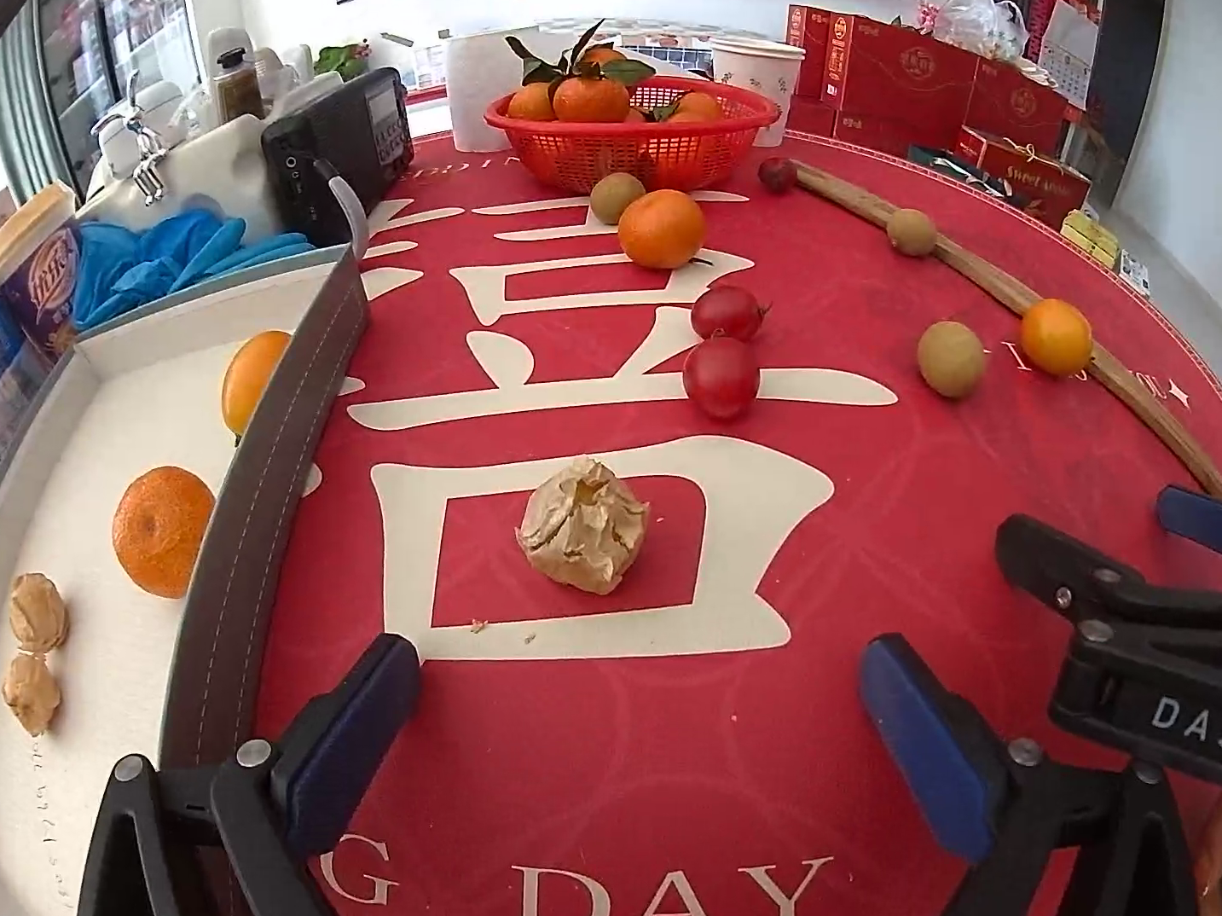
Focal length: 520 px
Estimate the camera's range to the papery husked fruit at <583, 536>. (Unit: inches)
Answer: About 4.1 inches from the camera.
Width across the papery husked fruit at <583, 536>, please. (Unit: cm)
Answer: Close to 2.6 centimetres.
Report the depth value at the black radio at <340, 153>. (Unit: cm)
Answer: About 20.9 centimetres.
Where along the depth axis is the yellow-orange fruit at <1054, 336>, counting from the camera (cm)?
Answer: I'd estimate 15.9 centimetres.
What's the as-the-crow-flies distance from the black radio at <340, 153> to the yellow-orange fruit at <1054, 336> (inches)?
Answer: Roughly 14.2 inches in a straight line.
